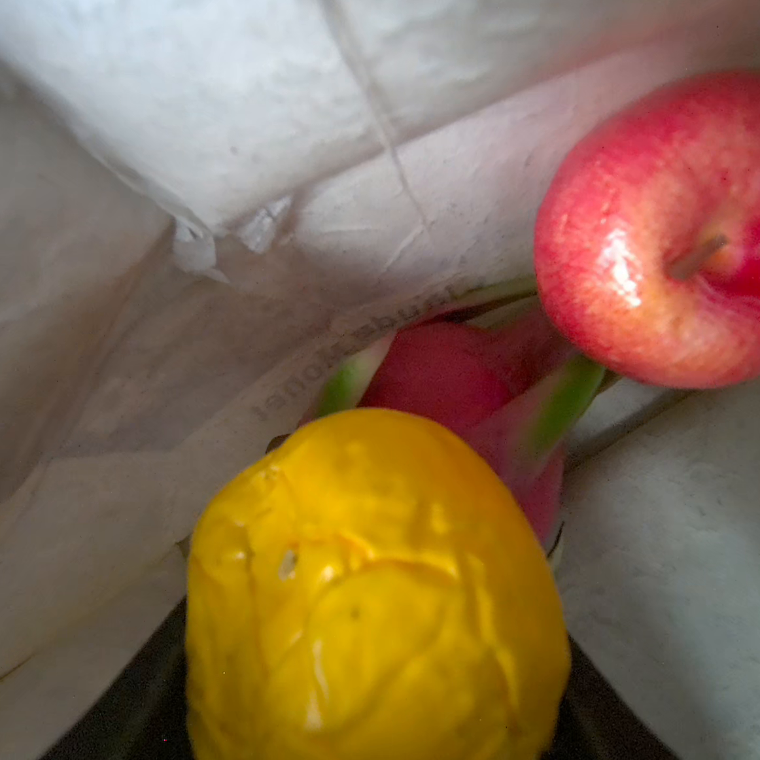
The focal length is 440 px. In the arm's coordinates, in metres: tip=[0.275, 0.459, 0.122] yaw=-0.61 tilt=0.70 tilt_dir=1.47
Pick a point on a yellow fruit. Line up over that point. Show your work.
Yellow fruit: pixel (373, 590)
Going straight down, the gripper lands at: (350, 608)
Offset right in the image ~ 0.017 m
Offset up in the image ~ 0.017 m
Image right, in the arm's axes = (cos(yaw), sin(yaw)) = (cos(-0.61), sin(-0.61)) = (0.820, -0.573)
Image up, in the arm's axes = (-sin(yaw), cos(yaw)) = (0.573, 0.820)
Move = offset right * image right + offset up * image up = 0.017 * (0.820, -0.573) + 0.017 * (0.573, 0.820) = (0.024, 0.004) m
Target = tip + move = (0.275, 0.459) + (0.024, 0.004) = (0.299, 0.463) m
Length of the move = sqrt(0.024**2 + 0.004**2) = 0.024 m
Lined up before moving (within 0.02 m)? 0.024 >= 0.02, so no
